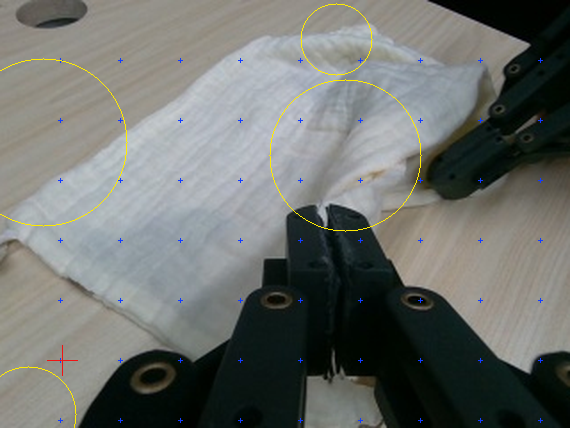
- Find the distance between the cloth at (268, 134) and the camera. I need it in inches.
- 9.2 inches
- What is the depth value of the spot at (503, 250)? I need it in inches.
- 7.7 inches
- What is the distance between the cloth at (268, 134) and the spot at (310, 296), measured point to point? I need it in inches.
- 6.6 inches
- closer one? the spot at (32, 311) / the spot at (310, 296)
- The spot at (310, 296)
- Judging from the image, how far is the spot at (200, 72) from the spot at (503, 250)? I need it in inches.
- 8.5 inches
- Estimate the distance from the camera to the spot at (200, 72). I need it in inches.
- 10.4 inches
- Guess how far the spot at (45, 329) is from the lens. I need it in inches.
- 6.2 inches
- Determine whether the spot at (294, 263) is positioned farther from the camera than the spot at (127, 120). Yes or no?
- No
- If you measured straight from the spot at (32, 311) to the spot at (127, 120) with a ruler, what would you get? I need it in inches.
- 4.7 inches
